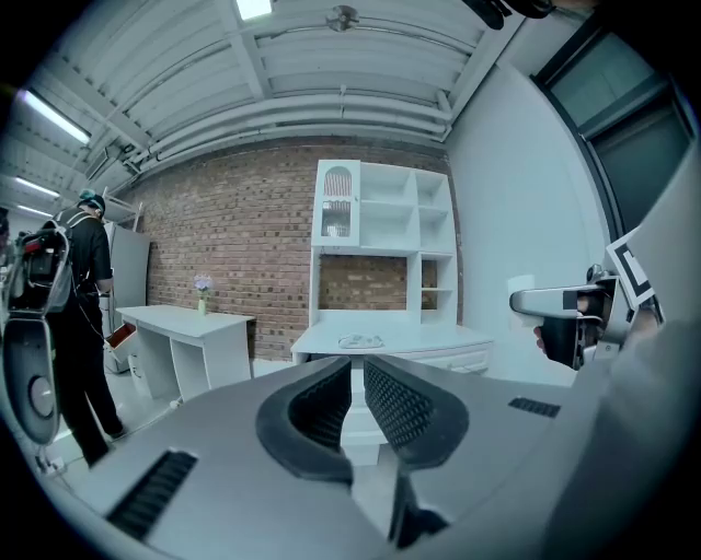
between point (456, 201) and point (482, 224) which is further from camera
Reply in plain English.
Answer: Point (456, 201) is further.
Which has the larger depth value, point (252, 147) or point (451, 328)? Reply in plain English.
Answer: Point (252, 147) is farther.
depth of point (246, 251) relative to point (325, 212), how much more
Reply in plain English.
Answer: Roughly 27 cm.
What is the true 3D distance from point (451, 328) to point (351, 205)? Reply in plain English.
Answer: I'd say 103 cm.
Please give distance of point (325, 212) from point (252, 147). Reply in plain English.
Answer: ~135 cm
In this picture, how far from the camera is point (351, 205)? Reply in plain English.
Answer: 102 cm from the camera.
Distance between point (456, 201) and point (246, 251) please
Reply in plain English.
Answer: Just about 205 cm.
